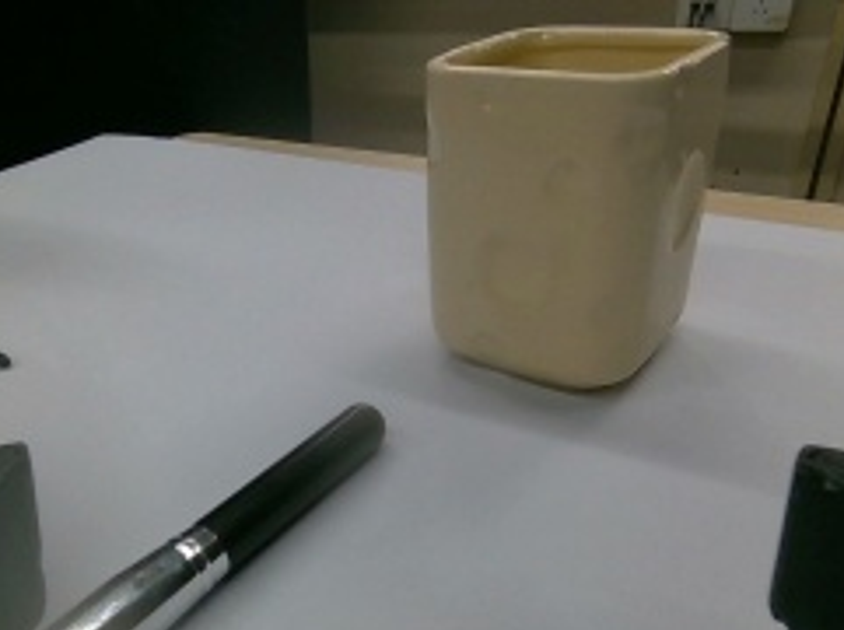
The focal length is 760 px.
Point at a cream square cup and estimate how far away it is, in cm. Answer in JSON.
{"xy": [576, 110], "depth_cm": 21.7}
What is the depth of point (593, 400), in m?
0.27
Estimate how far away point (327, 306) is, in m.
0.35
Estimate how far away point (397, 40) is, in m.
1.55
